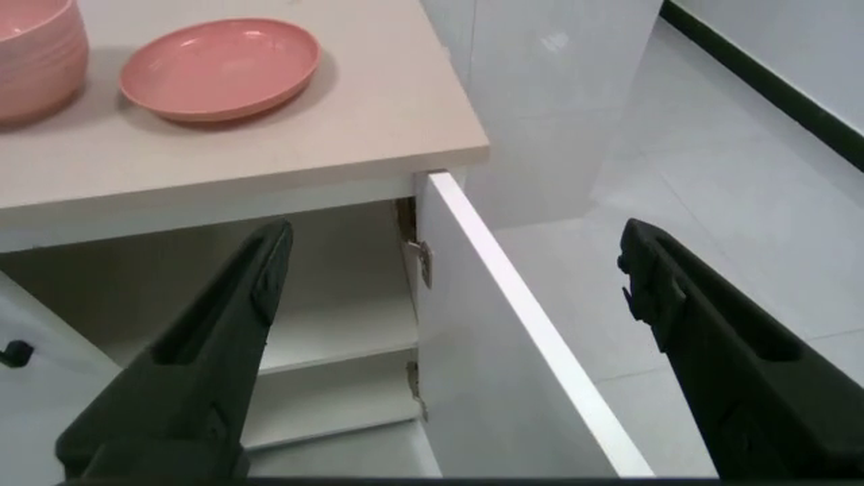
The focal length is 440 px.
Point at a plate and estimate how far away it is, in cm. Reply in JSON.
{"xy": [226, 68], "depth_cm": 40.4}
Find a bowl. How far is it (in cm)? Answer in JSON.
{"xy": [43, 35], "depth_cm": 32.1}
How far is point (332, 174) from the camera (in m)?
0.321
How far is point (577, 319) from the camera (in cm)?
109.3
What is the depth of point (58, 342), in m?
0.439
